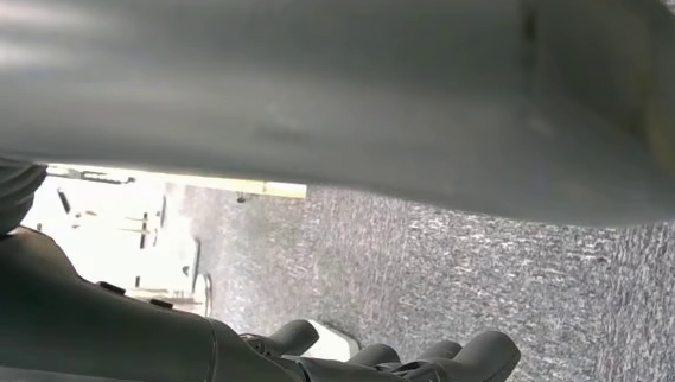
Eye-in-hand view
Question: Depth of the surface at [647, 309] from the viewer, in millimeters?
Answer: 645 mm.

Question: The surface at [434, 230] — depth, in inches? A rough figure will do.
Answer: 45 in.

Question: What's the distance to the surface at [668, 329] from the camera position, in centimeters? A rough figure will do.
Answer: 61 cm.

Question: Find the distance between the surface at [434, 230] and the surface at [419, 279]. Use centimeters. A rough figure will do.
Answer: 12 cm.

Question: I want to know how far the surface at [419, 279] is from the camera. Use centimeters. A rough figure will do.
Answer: 117 cm.

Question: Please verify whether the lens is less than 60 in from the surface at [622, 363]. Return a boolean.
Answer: True

